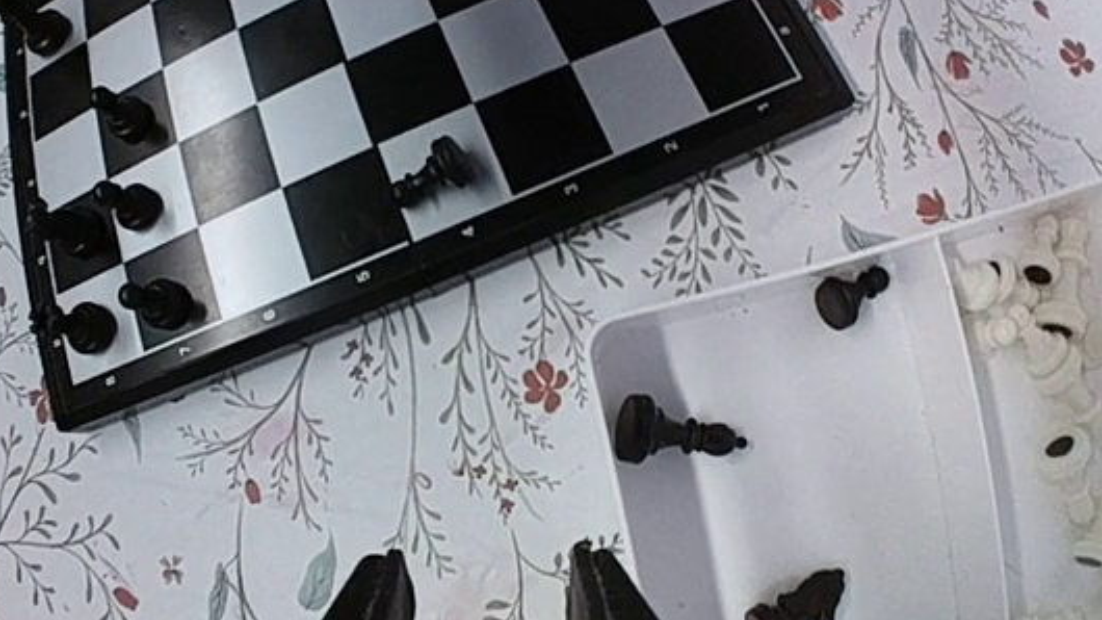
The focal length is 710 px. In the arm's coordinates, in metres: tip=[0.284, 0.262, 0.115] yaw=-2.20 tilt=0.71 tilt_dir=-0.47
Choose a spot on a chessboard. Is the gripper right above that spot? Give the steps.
Chessboard: pixel (547, 3)
Where the gripper would land: (535, 488)
Gap right in the picture ~ 0.011 m
Gap up in the picture ~ 0.146 m
Picture right, in the arm's axes = (cos(yaw), sin(yaw)) = (cos(-2.20), sin(-2.20)) = (-0.589, -0.808)
Picture up, in the arm's axes = (-sin(yaw), cos(yaw)) = (0.808, -0.589)
Move = gap right * picture right + gap up * picture up = 0.011 * (-0.589, -0.808) + 0.146 * (0.808, -0.589) = (0.111, -0.095) m
New position = tip + move = (0.284, 0.262) + (0.111, -0.095) = (0.395, 0.167) m
Distance to move = sqrt(0.111**2 + (-0.095)**2) = 0.146 m
Lined up (within 0.02 m)? 0.146 >= 0.02, so no
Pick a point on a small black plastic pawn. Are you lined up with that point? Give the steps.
Small black plastic pawn: pixel (838, 296)
Where the gripper would land: (535, 488)
Gap right in the picture ~ 0.090 m
Gap up in the picture ~ 0.050 m
Picture right, in the arm's axes = (cos(yaw), sin(yaw)) = (cos(-2.20), sin(-2.20)) = (-0.589, -0.808)
Picture up, in the arm's axes = (-sin(yaw), cos(yaw)) = (0.808, -0.589)
Move = gap right * picture right + gap up * picture up = 0.090 * (-0.589, -0.808) + 0.050 * (0.808, -0.589) = (-0.013, -0.102) m
New position = tip + move = (0.284, 0.262) + (-0.013, -0.102) = (0.271, 0.160) m
Distance to move = sqrt((-0.013)**2 + (-0.102)**2) = 0.103 m
Lined up (within 0.02 m)? 0.103 >= 0.02, so no
